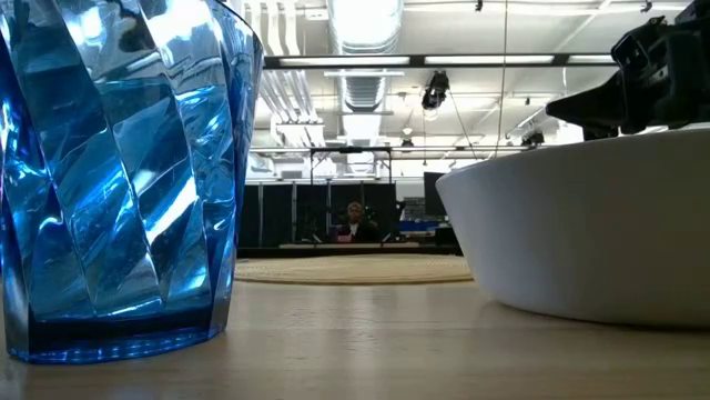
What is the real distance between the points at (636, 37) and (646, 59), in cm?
2.6
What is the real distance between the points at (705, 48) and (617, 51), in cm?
7.8
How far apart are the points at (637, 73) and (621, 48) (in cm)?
3.5
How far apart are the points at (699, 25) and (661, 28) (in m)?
0.066
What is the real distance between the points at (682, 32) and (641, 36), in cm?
7.7
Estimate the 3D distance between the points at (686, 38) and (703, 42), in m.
0.114
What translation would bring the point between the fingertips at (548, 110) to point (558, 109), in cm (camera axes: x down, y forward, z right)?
0.1, -0.9, 0.7
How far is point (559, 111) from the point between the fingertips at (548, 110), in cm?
1.3
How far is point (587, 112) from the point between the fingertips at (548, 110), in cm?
3.9
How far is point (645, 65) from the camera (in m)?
0.397
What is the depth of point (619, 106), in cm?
38.8
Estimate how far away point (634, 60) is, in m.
0.409
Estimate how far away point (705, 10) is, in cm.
38.8
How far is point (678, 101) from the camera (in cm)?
32.7
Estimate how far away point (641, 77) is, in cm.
38.0
